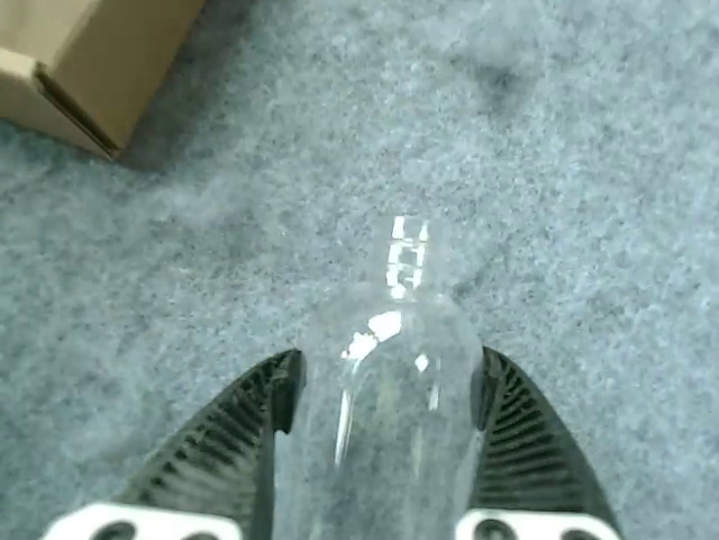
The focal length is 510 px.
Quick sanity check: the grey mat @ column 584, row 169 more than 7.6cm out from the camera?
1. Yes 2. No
1. Yes
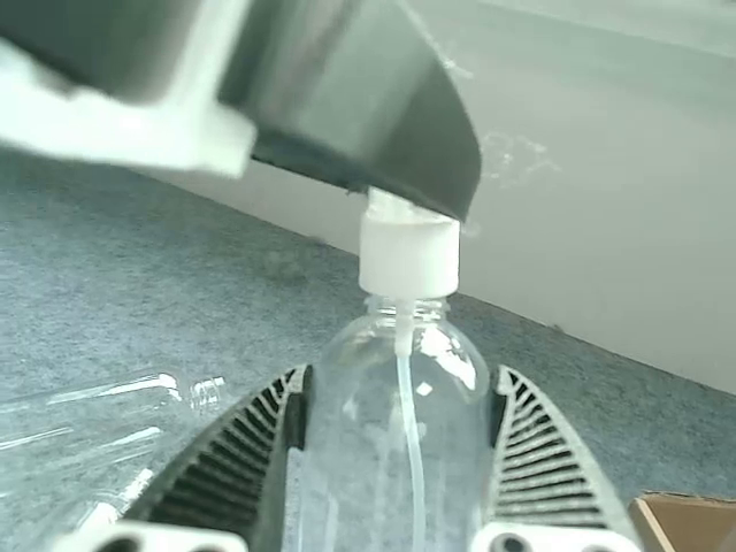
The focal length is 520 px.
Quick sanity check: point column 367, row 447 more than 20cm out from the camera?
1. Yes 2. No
2. No
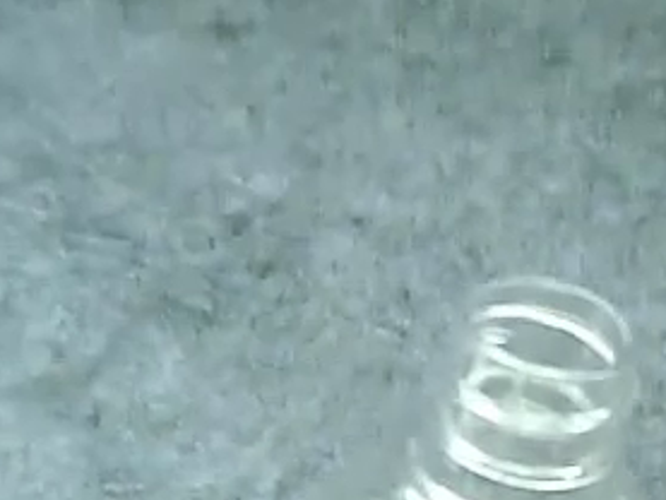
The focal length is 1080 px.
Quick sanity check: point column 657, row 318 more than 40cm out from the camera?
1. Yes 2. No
2. No
